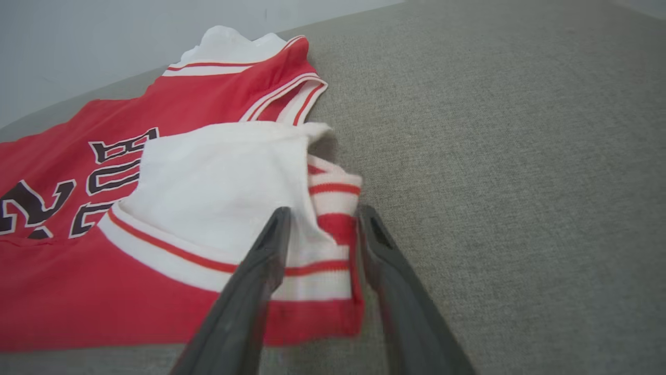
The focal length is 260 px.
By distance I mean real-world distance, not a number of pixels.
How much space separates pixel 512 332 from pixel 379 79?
6.75 inches

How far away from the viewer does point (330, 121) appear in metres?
0.17

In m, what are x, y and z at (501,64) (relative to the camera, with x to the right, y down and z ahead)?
(0.122, -0.087, 0.179)

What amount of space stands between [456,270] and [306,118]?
133mm

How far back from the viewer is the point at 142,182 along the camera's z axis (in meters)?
0.16

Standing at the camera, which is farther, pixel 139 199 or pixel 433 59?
pixel 433 59

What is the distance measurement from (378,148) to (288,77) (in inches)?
4.13

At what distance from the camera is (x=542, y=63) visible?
17.3 cm

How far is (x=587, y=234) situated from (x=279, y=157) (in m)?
0.14

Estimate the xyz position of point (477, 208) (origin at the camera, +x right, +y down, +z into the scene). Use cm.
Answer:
(7.0, 1.0, 12.1)

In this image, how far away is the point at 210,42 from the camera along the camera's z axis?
0.861ft

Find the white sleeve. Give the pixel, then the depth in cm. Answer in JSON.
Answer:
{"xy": [219, 176], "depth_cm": 13.1}

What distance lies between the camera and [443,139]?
147 millimetres

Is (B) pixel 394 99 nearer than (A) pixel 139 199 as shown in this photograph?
No

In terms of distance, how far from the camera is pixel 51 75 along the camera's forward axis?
0.55 m

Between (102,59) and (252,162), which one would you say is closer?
(252,162)

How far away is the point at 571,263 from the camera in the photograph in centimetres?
10.0

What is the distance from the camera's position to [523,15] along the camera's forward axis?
22.8cm
